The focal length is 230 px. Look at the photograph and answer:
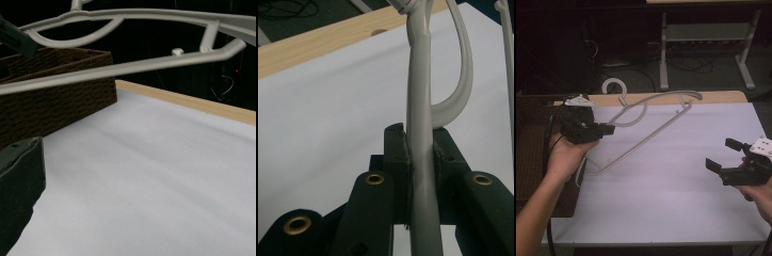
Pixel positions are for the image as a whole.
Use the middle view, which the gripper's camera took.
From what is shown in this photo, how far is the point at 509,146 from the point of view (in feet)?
1.103

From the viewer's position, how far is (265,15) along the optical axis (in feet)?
5.126

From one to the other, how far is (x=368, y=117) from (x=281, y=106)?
0.405ft

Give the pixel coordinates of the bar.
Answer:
(421, 160)

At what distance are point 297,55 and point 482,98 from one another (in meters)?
0.333

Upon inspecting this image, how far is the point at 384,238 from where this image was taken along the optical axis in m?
0.051

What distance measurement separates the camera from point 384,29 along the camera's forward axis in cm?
49.7

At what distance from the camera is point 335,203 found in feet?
0.881

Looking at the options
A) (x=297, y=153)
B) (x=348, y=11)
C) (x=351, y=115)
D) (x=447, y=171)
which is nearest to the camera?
(x=447, y=171)

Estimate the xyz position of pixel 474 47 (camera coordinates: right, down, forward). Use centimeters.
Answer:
(17.8, -16.2, 46.0)

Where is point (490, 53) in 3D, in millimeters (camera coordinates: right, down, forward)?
(211, -149, 456)

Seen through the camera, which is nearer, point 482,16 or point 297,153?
point 297,153

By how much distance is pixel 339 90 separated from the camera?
0.361m

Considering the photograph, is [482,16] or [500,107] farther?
[482,16]

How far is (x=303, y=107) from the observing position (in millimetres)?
336

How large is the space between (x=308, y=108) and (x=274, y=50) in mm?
167

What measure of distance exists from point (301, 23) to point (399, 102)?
1500 millimetres

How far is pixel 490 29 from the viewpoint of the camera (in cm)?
50.4
